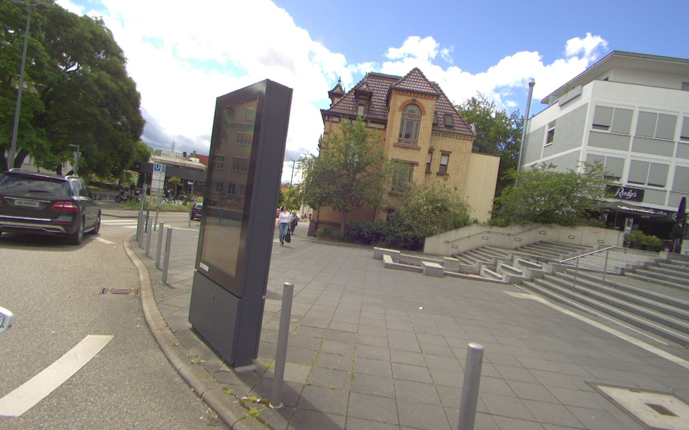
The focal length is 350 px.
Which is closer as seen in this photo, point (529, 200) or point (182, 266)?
point (182, 266)

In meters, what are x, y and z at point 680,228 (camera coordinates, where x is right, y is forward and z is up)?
(21.19, 22.43, -0.25)

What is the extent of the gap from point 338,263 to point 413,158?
14736mm

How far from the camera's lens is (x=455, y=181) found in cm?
2658

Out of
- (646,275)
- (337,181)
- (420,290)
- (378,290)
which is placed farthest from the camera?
(337,181)

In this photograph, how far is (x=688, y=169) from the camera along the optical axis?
24571 millimetres

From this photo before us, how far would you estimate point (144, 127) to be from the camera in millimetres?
36588

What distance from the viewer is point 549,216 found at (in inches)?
792

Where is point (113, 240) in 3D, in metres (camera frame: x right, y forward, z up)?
(-7.30, 11.10, -0.49)

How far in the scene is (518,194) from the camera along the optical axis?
22469 mm

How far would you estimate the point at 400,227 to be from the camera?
2188 cm

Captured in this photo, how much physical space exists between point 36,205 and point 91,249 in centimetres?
149

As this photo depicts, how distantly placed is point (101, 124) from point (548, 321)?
36999 millimetres

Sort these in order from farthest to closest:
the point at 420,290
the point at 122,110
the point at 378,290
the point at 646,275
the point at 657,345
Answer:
the point at 122,110, the point at 646,275, the point at 420,290, the point at 378,290, the point at 657,345

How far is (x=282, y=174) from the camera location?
10.9ft

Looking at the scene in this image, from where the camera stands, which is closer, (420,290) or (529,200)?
(420,290)

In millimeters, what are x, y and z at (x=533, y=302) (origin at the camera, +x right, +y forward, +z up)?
(4696, 8898, -1881)

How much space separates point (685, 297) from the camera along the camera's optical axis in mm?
7919

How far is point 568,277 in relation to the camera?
1101 centimetres

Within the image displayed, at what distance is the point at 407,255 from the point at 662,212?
20116 millimetres

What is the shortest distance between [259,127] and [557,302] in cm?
934

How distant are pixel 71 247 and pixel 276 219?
8577mm
